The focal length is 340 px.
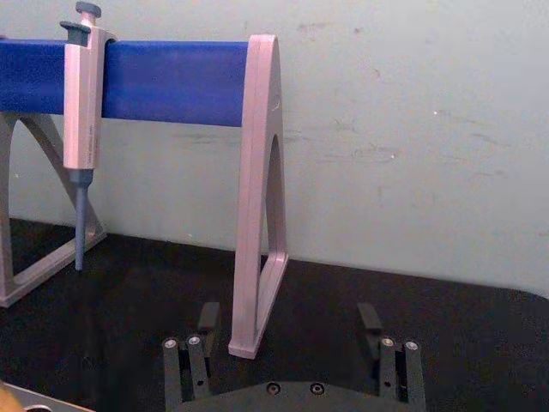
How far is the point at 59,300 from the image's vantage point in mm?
379

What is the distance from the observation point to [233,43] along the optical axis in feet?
0.885

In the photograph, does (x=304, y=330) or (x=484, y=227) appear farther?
(x=484, y=227)

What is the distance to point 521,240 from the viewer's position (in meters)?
0.391

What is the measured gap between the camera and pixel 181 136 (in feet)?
1.421

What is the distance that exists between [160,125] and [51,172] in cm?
21.0

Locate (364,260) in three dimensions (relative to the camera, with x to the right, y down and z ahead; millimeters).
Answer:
(123, 72, 446)

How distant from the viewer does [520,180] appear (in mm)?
367

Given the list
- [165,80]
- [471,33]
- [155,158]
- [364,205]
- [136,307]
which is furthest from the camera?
[155,158]

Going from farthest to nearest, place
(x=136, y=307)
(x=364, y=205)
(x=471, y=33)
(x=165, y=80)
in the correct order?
(x=364, y=205), (x=136, y=307), (x=471, y=33), (x=165, y=80)

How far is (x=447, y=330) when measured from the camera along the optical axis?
34.6cm

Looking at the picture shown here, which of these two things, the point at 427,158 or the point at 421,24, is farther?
the point at 427,158

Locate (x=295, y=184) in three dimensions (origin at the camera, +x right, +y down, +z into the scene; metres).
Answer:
(0.029, -0.028, 0.423)

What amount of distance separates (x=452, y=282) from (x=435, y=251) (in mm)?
43

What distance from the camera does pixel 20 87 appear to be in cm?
32.2

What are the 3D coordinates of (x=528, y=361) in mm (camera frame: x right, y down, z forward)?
(240, 146, 313)

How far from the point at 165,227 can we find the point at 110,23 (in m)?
0.268

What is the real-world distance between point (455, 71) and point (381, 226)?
0.188 metres

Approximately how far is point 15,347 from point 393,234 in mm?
421

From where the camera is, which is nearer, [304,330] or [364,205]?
[304,330]

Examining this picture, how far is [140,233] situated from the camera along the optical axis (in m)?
0.507

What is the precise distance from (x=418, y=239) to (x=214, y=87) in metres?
0.303

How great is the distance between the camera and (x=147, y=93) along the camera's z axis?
0.292 metres
